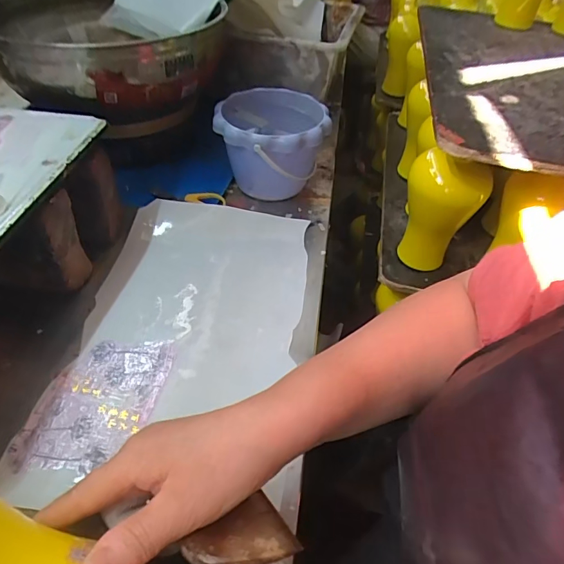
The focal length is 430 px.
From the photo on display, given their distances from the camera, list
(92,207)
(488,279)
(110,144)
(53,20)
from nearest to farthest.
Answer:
1. (488,279)
2. (92,207)
3. (110,144)
4. (53,20)

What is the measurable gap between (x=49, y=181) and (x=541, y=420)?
424 mm

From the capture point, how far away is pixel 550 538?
169 mm

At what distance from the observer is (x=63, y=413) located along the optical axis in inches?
15.12

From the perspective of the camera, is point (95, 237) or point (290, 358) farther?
point (95, 237)

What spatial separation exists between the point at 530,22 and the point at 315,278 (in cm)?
71.0

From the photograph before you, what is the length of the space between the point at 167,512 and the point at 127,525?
0.021 m

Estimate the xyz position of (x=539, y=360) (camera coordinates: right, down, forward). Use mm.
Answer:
(116, 36, 193)

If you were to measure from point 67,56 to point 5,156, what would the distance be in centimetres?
13.9

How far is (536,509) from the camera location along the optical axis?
0.578ft

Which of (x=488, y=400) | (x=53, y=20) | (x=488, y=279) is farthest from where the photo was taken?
(x=53, y=20)

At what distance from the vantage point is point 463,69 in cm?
61.6

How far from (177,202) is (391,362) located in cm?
39.2

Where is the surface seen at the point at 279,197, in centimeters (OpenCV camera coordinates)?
(-0.3, -12.3, 62.7)

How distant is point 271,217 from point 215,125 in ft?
0.460

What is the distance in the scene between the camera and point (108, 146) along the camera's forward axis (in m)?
0.617

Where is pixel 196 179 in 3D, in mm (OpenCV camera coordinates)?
(-143, -170, 710)

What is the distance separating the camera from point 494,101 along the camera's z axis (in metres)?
0.543

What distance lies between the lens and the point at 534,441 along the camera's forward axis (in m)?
0.185

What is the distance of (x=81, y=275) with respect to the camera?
475mm

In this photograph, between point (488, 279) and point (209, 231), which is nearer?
point (488, 279)

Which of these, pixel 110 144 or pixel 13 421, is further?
pixel 110 144

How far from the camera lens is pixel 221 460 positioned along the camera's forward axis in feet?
0.754
